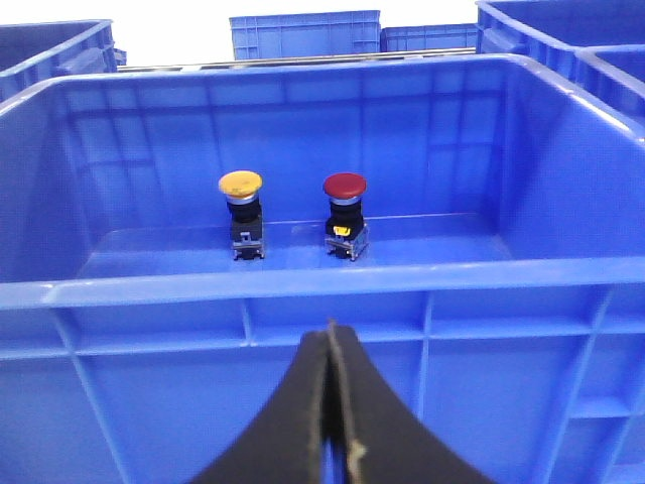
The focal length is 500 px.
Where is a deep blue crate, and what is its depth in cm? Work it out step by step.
Pixel: (330, 32)
Edge pixels: (233, 38), (379, 31)
Span in pixels = √((379 - 233)² + (38 - 31)²) = 146 px
Actual span ≈ 42.5 cm
Distance = focal length × actual span / span in pixels = 500 × 42.5 / 146 = 145.5 cm
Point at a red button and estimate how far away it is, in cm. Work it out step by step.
Pixel: (341, 186)
Edge pixels: (324, 186), (366, 186)
Span in pixels = 366 - 324 = 42 px
Actual span ≈ 3.7 cm
Distance = focal length × actual span / span in pixels = 500 × 3.7 / 42 = 44.0 cm
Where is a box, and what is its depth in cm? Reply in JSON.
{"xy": [592, 25], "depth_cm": 73.9}
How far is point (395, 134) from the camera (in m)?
0.473
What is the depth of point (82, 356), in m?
0.196
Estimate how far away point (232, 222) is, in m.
0.461
